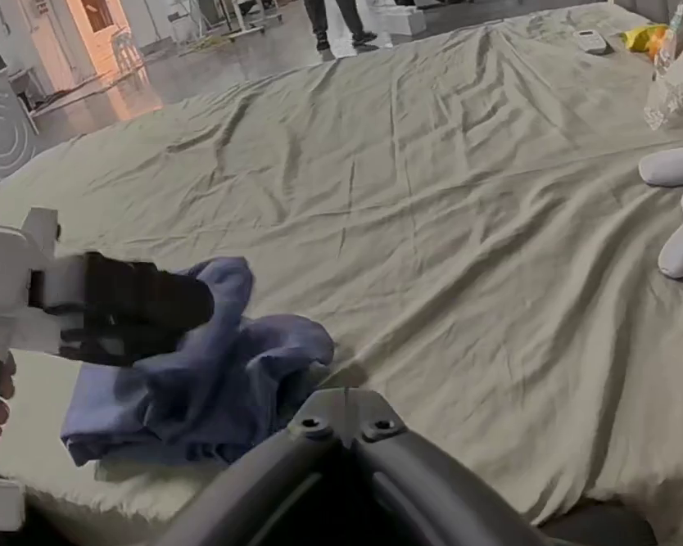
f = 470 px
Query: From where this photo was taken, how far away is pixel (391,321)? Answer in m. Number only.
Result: 0.408
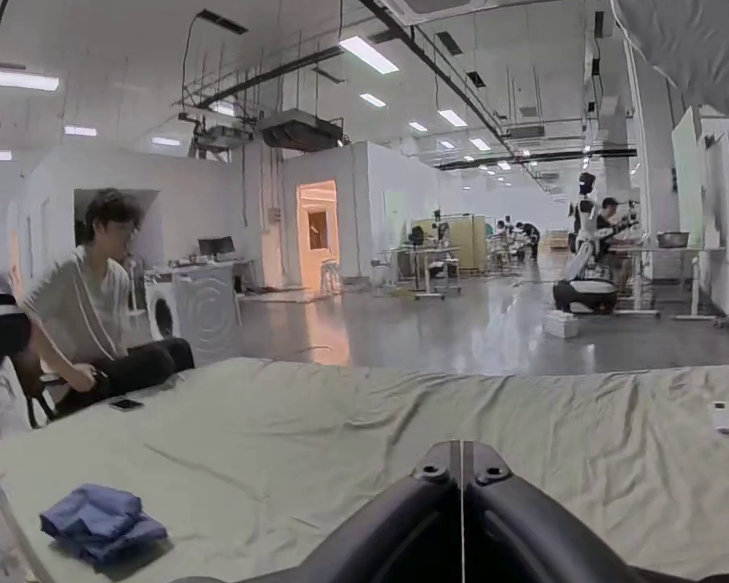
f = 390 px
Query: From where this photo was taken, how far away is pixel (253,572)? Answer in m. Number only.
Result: 0.473
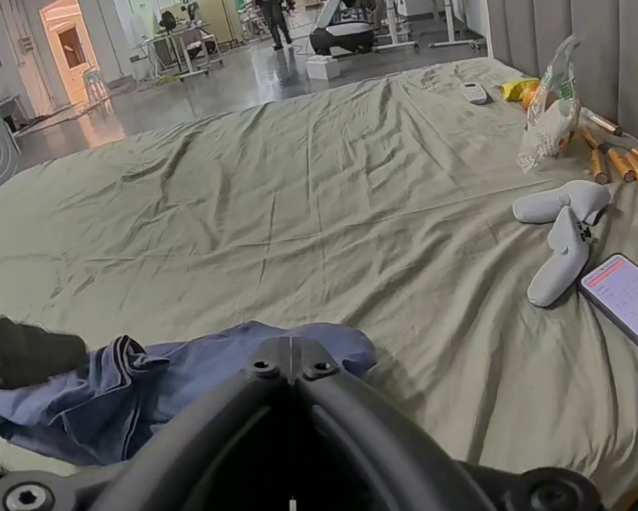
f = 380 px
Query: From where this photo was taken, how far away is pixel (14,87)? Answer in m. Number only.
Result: 5.465
